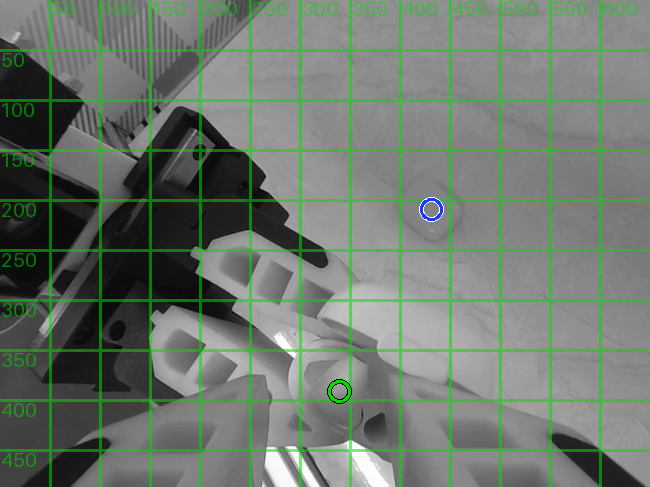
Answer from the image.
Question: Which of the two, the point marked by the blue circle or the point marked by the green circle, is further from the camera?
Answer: the point marked by the blue circle

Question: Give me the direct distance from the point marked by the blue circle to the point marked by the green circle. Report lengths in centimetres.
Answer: 30.3 cm

